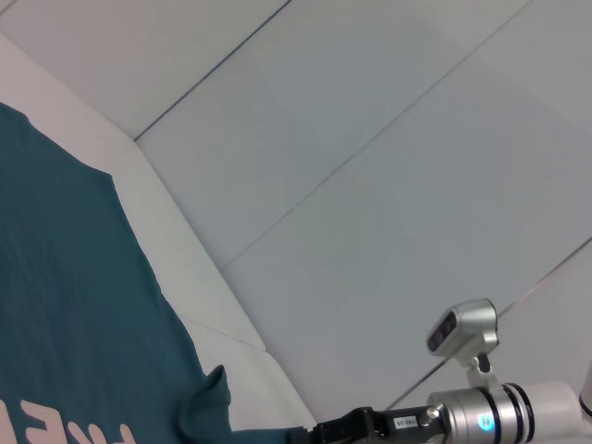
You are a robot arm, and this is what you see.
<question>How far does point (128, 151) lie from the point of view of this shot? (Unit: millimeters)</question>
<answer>1091 millimeters</answer>
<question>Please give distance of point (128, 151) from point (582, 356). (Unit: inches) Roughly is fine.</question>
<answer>33 inches</answer>
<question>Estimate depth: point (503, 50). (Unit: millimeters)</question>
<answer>983 millimeters</answer>
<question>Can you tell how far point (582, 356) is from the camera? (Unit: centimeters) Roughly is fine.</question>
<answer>79 centimeters</answer>
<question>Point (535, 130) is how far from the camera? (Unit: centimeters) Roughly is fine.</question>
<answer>92 centimeters</answer>
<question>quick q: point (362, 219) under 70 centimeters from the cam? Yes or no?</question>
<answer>No</answer>
